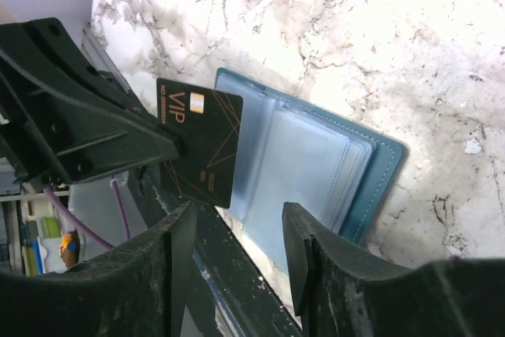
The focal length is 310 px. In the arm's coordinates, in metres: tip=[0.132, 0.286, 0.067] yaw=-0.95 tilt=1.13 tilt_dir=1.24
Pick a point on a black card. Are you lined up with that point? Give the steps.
Black card: at (198, 115)
Going straight down, the gripper lands at: (314, 197)
Offset right in the picture ≈ -0.043 m
Offset up in the picture ≈ 0.049 m
Picture right, in the arm's axes = (cos(yaw), sin(yaw)) = (cos(-0.95), sin(-0.95)) = (0.582, -0.813)
Picture up, in the arm's axes = (-sin(yaw), cos(yaw)) = (0.813, 0.582)
Move = offset right × picture right + offset up × picture up = -0.043 × (0.582, -0.813) + 0.049 × (0.813, 0.582) = (0.015, 0.063) m
New position = tip + move = (0.132, 0.286) + (0.015, 0.063) = (0.147, 0.349) m
Length of the move = √(0.015² + 0.063²) = 0.065 m
Lined up (within 0.02 m)? 0.065 ≥ 0.02, so no
